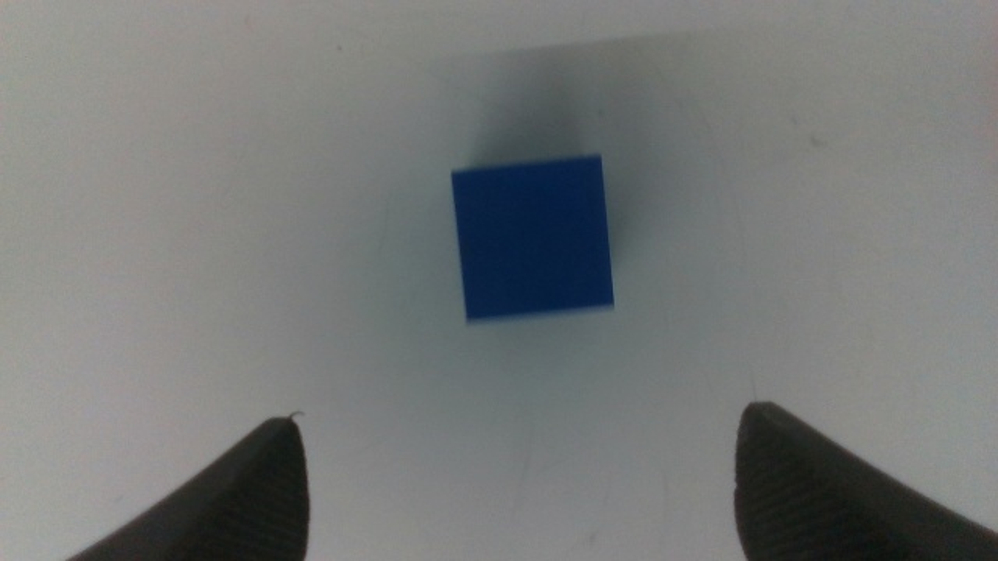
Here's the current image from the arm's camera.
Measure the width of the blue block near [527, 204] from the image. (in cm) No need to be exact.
5 centimeters

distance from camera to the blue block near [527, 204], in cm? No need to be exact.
23 centimeters

